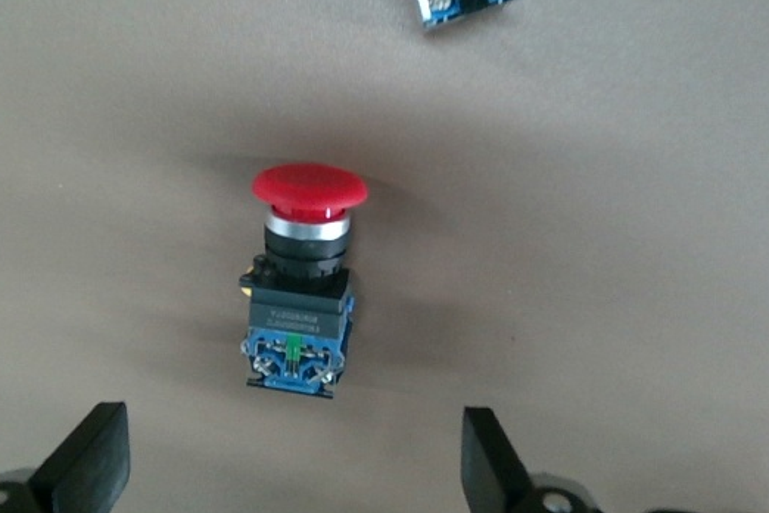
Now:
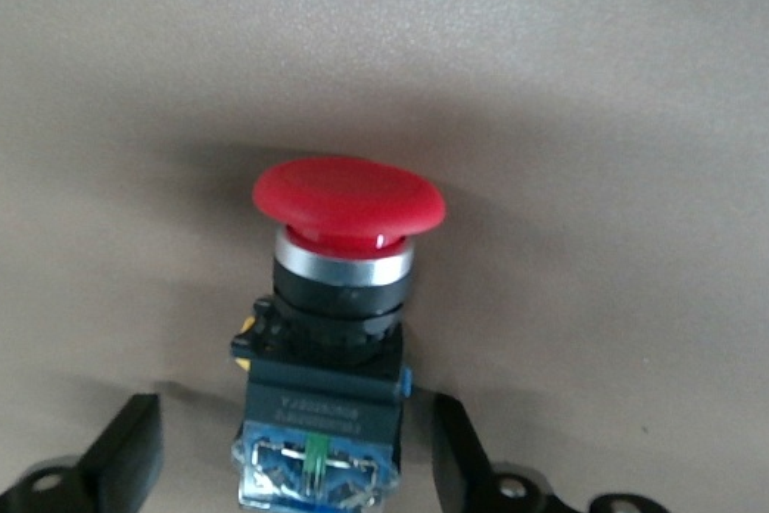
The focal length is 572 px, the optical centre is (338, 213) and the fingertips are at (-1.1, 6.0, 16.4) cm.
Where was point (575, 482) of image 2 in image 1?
[468, 372]
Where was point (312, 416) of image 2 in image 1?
[290, 322]
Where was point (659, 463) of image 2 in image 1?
[524, 360]
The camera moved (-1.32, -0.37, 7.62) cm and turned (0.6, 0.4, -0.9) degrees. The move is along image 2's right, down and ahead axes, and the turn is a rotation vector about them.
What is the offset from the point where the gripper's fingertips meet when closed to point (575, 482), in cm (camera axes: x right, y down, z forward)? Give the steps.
In image 1: (468, 372)
Lens distortion: small
Corrected for the turn = (468, 372) rotated by (-0.6, -0.4, 0.9) degrees = (462, 380)
Disparity in x = 462 - 575 = -113 px
Pixels from centre = 462 - 338 = 124 px
Depth = (focal length * move right - pixels from centre * move ahead) / disparity = (572 * (-1.32) - 124 * 7.62) / (-113) = (-755.04 - 944.88) / (-113) = -1699.92 / (-113) = 15.0 cm
Right of the camera ≈ 6.3 cm
Down from the camera ≈ 7.2 cm
From the fingertips = (right, down, depth) - fingertips = (6.3, 7.2, 15.0) - (-1.1, 6.0, 16.4) = (7.4, 1.2, -1.4) cm
Between the fingers? no
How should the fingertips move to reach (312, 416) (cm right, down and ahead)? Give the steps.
In image 1: (290, 322)
Lens distortion: small
Corrected for the turn = (290, 322) rotated by (-0.6, -0.4, 0.9) degrees = (284, 327)
Disparity in y = 327 - 416 = -89 px
Pixels from centre = 327 - 213 = 114 px
Depth = (focal length * move down - pixels from centre * move ahead) / disparity = (572 * (-0.37) - 114 * 7.62) / (-89) = (-211.64 - 868.68) / (-89) = -1080.32 / (-89) = 12.1 cm
Right of the camera = (x - centre x) * depth / focal length = (312 - 338) * 12.1 / 572 = -0.5 cm
Down from the camera = (y - centre y) * depth / focal length = (416 - 213) * 12.1 / 572 = 4.3 cm
From the fingertips = (right, down, depth) - fingertips = (-0.5, 4.3, 12.1) - (-1.1, 6.0, 16.4) = (0.6, -1.7, -4.3) cm
Between the fingers? no
